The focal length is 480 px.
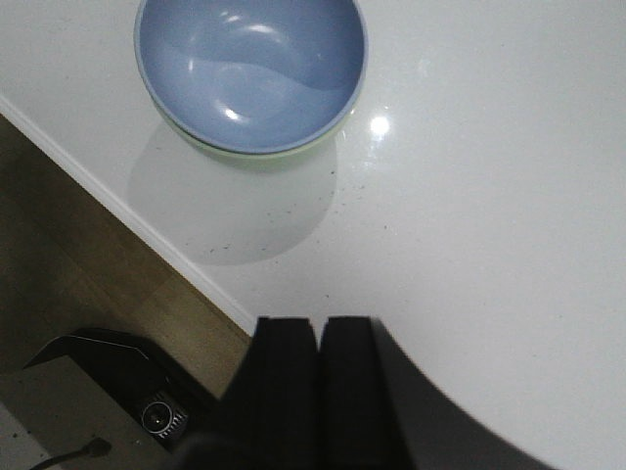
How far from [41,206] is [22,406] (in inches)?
24.05

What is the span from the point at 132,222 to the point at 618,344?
0.32 metres

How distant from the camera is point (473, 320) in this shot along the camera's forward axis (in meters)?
0.31

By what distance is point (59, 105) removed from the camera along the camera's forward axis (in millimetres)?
348

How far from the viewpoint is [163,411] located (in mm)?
884

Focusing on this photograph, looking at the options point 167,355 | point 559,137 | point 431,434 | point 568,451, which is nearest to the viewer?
point 431,434

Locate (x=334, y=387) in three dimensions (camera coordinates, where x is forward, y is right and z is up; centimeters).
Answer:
(8.9, 0.4, -3.0)

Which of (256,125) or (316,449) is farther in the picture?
(256,125)

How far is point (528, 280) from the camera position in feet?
1.04

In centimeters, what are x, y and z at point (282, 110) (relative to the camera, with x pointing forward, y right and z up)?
(33.3, -1.9, 7.8)

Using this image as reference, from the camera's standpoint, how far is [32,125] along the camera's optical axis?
1.124 ft

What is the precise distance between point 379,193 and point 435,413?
26.3cm

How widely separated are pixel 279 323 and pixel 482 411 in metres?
0.23

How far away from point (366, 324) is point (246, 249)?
0.21m

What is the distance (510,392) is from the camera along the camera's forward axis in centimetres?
29.3

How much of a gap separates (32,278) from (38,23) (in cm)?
84.8

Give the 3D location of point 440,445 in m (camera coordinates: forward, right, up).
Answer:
(0.071, 0.019, -0.032)

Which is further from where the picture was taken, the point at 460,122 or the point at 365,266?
the point at 460,122

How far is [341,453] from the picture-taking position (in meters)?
0.07

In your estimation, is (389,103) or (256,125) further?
(389,103)

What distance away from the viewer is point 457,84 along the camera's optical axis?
0.37m

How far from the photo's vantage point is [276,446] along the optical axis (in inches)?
2.83

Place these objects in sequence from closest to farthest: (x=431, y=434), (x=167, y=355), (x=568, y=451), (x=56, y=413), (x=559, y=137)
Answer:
1. (x=431, y=434)
2. (x=568, y=451)
3. (x=559, y=137)
4. (x=56, y=413)
5. (x=167, y=355)
